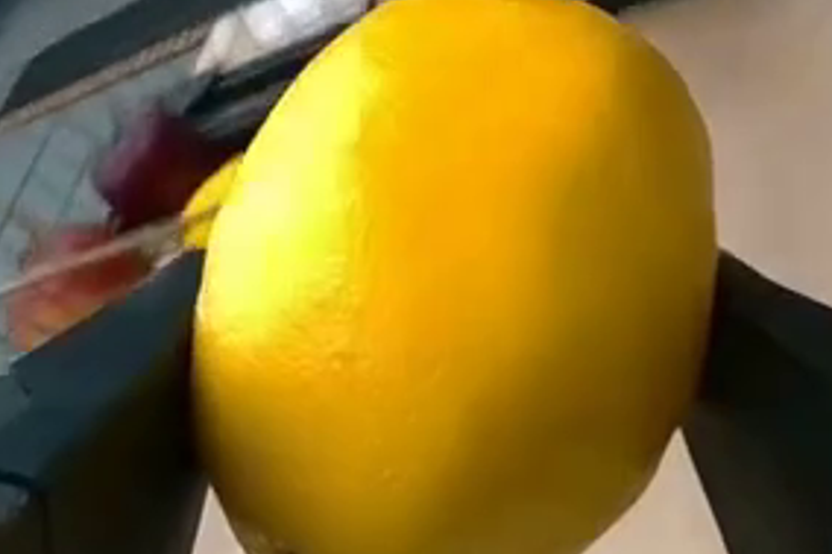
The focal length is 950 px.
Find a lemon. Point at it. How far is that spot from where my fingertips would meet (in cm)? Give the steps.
Where the fingertips would meet: at (456, 305), depth ≈ 11.0 cm
Lemon: at (461, 262), depth ≈ 7.6 cm
Forward = object depth - fingertip depth = 7.6 - 11.0 = -3.4 cm
Right of the fingertips ≈ -0.3 cm
Down from the fingertips ≈ -0.9 cm
Total distance = √(forward² + right² + down²) = √((-3.4)² + (-0.3)² + (-0.9)²) = 3.5 cm
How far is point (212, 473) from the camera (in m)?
0.084
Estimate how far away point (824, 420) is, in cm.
7.3
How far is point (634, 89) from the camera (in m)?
0.085
